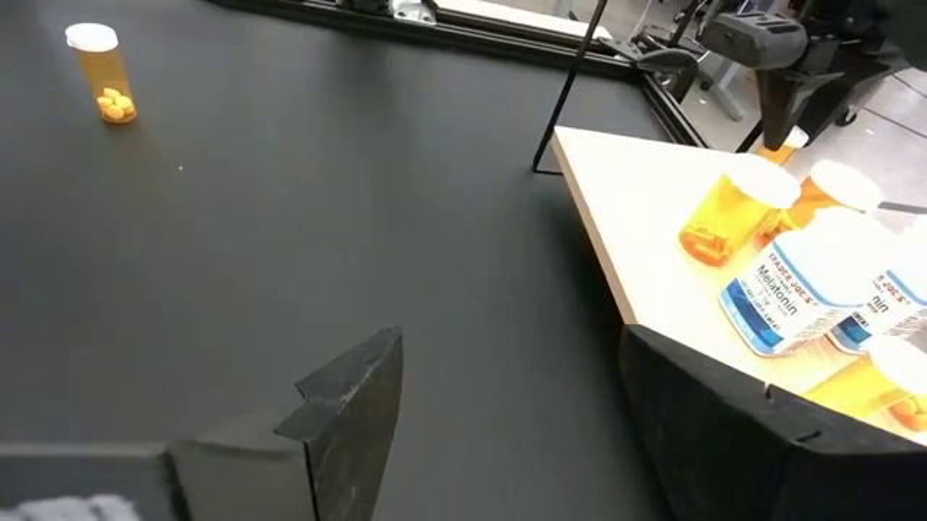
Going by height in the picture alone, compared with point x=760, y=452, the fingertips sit higher.
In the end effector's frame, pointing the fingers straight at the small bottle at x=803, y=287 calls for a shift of 166mm right and 42mm down.
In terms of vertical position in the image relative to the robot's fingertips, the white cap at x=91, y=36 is further up.
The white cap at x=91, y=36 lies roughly 365mm from the fingertips.
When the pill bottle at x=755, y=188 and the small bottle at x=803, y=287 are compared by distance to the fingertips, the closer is the small bottle.
